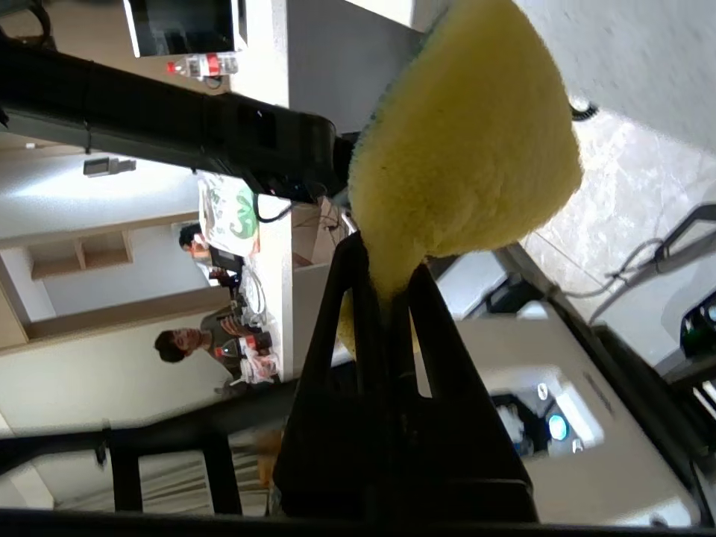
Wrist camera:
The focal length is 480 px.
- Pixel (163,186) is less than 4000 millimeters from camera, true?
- Yes
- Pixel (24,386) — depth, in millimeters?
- 3401 millimeters
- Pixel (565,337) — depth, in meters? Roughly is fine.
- 0.42 meters
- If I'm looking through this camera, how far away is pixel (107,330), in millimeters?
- 3434 millimeters
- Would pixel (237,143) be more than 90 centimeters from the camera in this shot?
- No
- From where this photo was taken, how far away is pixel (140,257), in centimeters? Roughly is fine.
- 525 centimeters
